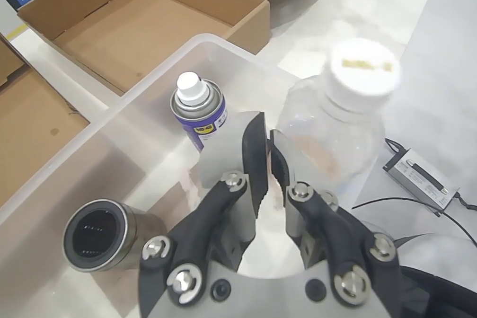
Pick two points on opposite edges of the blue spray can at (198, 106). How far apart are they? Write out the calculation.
Physical size ≈ 4.0 cm
Opposite edges: (178, 121), (221, 91)
Size in the image = √((221 − 178)² + (121 − 91)²) = 52 px
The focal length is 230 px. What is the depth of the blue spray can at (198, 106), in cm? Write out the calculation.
Distance from the camera = focal length × physical size / size in the image = 230 × 4.0 / 52 = 17.7 cm
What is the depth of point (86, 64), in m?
0.336
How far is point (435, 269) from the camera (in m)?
0.540
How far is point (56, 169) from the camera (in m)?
0.162
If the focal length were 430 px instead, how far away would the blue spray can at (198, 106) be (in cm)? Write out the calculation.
Distance from the camera = focal length × physical size / size in the image = 430 × 4.0 / 52 = 33.1 cm
